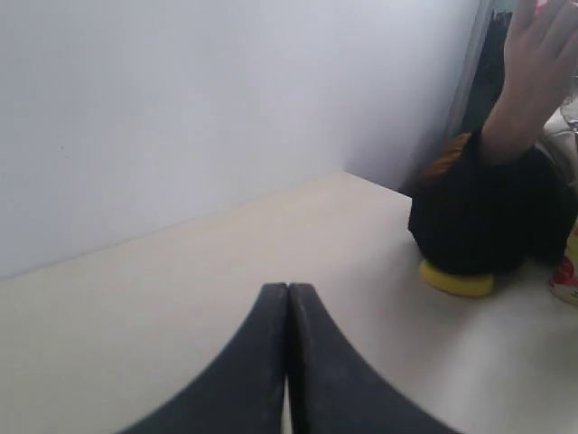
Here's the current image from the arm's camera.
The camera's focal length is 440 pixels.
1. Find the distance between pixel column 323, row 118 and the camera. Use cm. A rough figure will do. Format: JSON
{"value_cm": 93}
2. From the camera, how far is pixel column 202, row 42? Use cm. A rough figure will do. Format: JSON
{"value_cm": 64}
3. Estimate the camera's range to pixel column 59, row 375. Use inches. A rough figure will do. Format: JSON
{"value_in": 17}
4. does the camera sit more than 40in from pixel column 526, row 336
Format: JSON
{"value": false}
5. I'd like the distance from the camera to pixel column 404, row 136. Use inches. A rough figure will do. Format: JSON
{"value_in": 48}
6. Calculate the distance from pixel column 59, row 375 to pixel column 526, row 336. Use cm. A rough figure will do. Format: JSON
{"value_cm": 56}
